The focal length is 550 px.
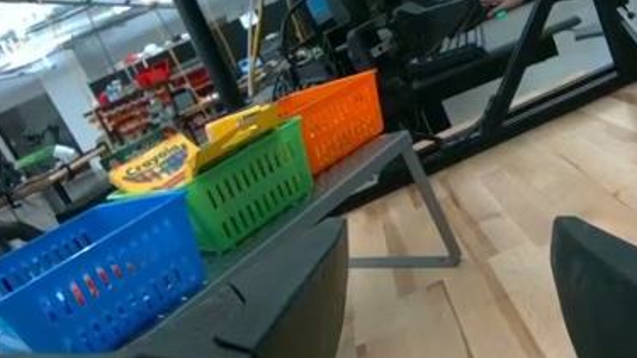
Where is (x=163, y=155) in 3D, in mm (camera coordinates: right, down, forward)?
(-130, -21, 498)

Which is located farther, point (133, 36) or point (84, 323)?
point (133, 36)

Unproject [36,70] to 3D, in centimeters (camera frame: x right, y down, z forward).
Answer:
(-222.6, -88.2, 473.0)

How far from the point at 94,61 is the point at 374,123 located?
4.827m

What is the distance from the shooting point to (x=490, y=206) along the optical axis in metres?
0.576

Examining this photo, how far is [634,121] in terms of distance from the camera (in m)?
0.592

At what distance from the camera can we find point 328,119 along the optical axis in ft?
1.549

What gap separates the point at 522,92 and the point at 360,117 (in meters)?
0.458

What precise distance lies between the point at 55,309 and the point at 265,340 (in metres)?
0.274

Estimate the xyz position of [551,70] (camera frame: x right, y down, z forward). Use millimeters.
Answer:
(376, -175, 837)

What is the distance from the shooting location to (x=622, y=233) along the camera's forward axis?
1.368ft

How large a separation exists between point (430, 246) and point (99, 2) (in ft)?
15.274

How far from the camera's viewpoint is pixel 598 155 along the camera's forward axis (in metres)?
0.556

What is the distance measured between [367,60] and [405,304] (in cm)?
24.4

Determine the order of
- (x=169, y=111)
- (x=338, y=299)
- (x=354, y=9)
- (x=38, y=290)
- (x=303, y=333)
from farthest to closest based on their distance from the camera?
1. (x=169, y=111)
2. (x=354, y=9)
3. (x=38, y=290)
4. (x=338, y=299)
5. (x=303, y=333)

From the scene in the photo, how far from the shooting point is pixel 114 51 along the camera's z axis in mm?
4826

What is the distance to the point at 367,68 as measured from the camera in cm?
55.8

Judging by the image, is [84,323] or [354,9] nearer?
[84,323]

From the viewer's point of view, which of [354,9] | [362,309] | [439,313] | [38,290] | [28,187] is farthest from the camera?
[28,187]

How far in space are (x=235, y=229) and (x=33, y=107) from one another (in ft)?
16.236

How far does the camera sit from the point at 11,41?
461.3 centimetres

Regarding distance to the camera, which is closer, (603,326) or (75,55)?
(603,326)

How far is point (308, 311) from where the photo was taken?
78 millimetres
